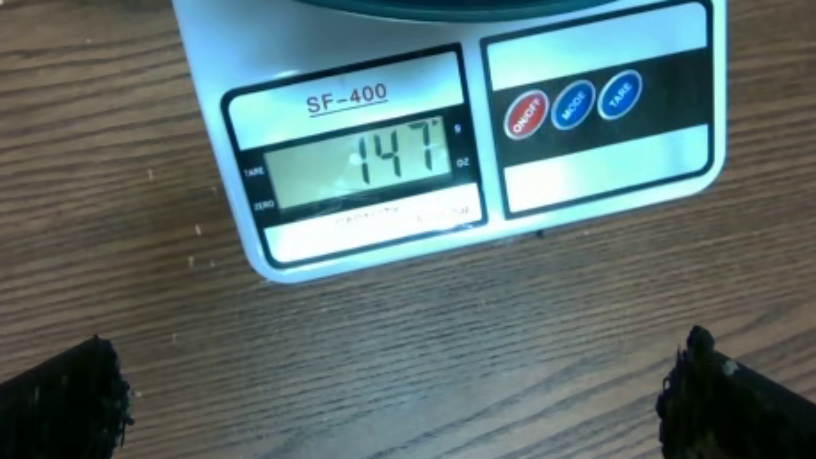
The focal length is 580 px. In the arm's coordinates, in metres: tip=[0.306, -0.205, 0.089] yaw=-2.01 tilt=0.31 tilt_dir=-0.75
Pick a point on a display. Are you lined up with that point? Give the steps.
Display: at (376, 159)
Spot straight below the gripper: (380, 235)
Offset right in the image: about -0.001 m
Offset up in the image: about 0.024 m
Image right, in the arm's axes = (cos(yaw), sin(yaw)) = (cos(-2.01), sin(-2.01)) = (-0.425, -0.905)
Image up, in the arm's axes = (-sin(yaw), cos(yaw)) = (0.905, -0.425)
Move = offset right * image right + offset up * image up = -0.001 * (-0.425, -0.905) + 0.024 * (0.905, -0.425) = (0.022, -0.009) m
Goal = tip + move = (0.306, -0.205) + (0.022, -0.009) = (0.328, -0.214) m
Distance to move = sqrt(0.022^2 + (-0.009)^2) = 0.024 m
Lined up (within 0.02 m)? 0.024 >= 0.02, so no
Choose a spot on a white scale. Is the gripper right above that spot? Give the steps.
White scale: at (418, 139)
Spot straight below the gripper: (380, 235)
Offset right in the image: about 0.011 m
Offset up in the image: about 0.030 m
Image right, in the arm's axes = (cos(yaw), sin(yaw)) = (cos(-2.01), sin(-2.01)) = (-0.425, -0.905)
Image up, in the arm's axes = (-sin(yaw), cos(yaw)) = (0.905, -0.425)
Move = offset right * image right + offset up * image up = 0.011 * (-0.425, -0.905) + 0.030 * (0.905, -0.425) = (0.022, -0.023) m
Goal = tip + move = (0.306, -0.205) + (0.022, -0.023) = (0.328, -0.228) m
Distance to move = sqrt(0.022^2 + (-0.023)^2) = 0.032 m
Lined up (within 0.02 m)? 0.032 >= 0.02, so no
